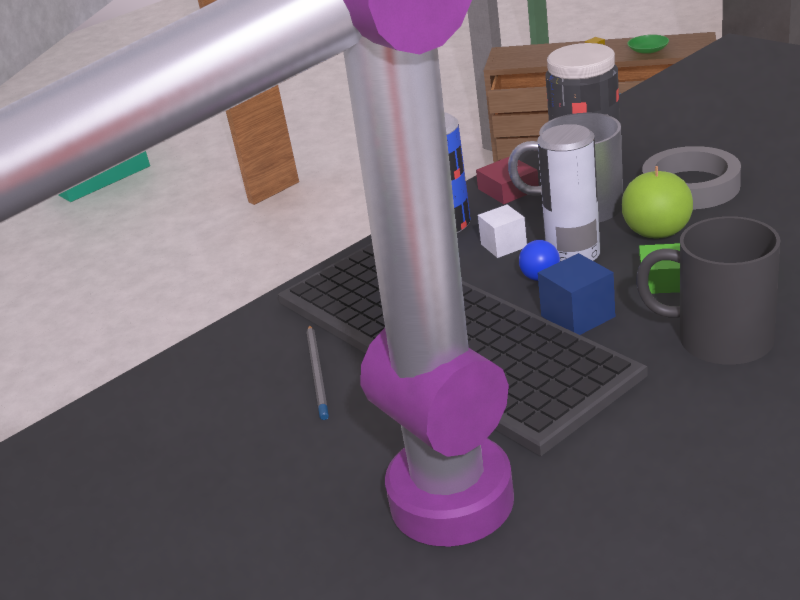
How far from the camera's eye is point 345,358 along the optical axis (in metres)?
0.96

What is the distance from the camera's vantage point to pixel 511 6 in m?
4.68

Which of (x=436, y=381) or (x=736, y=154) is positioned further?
(x=736, y=154)

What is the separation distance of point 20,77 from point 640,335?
14.841ft

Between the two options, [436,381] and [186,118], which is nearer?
[186,118]

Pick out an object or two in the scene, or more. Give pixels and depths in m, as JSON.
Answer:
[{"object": "mug", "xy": [722, 292], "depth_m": 0.836}, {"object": "ball", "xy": [537, 258], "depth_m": 0.997}]

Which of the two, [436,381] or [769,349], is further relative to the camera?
[769,349]

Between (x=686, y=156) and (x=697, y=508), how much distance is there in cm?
52.9

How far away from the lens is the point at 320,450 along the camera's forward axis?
85.5 centimetres

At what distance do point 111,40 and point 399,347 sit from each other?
4.86 metres

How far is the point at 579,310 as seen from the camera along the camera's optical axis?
92.4cm

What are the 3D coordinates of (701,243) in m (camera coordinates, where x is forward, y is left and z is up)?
(0.891, -0.257, 0.048)

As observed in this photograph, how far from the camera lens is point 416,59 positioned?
577mm

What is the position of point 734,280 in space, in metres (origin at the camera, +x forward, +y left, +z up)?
(0.827, -0.265, 0.015)

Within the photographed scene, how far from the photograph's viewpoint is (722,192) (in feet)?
3.57

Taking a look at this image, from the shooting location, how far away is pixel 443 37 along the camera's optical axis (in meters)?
0.57

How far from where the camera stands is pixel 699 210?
109.2cm

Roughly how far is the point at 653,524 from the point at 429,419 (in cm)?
18.9
